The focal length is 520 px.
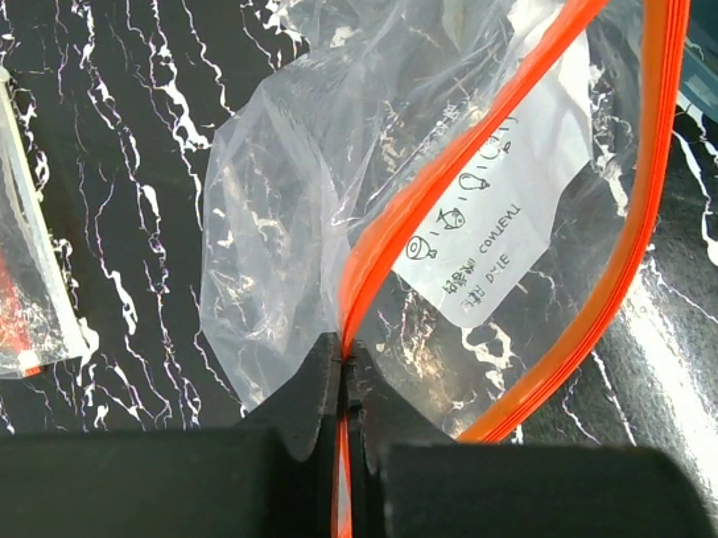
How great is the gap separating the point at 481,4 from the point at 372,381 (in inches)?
10.32

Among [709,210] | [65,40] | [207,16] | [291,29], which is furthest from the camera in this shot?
[65,40]

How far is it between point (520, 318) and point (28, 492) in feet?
0.91

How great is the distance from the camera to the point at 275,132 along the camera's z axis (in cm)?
33.9

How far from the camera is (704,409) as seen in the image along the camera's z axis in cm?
25.4

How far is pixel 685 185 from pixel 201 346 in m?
0.32

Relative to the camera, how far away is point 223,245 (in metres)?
0.36

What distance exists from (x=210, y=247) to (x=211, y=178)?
4.9 cm

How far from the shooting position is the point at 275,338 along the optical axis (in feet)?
1.10

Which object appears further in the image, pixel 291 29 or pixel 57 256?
pixel 57 256

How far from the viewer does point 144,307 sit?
39.0 cm

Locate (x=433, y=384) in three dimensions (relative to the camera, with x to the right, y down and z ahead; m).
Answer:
(0.044, 0.068, 0.299)

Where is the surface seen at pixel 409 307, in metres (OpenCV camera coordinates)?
(0.030, 0.023, 0.303)

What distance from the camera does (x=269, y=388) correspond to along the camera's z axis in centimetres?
34.0

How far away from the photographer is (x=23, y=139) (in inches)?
17.53

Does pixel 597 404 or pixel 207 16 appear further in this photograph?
pixel 207 16

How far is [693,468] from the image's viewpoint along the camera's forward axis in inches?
10.06

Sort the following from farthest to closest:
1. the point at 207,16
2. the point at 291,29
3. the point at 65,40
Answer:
the point at 65,40
the point at 207,16
the point at 291,29

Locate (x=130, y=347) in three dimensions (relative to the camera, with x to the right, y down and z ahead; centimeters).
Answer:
(-17.9, 6.1, 39.6)

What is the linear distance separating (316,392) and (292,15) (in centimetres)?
31.6

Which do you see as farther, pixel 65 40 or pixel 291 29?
pixel 65 40

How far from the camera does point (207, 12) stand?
370 mm

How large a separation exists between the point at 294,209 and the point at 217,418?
163 millimetres
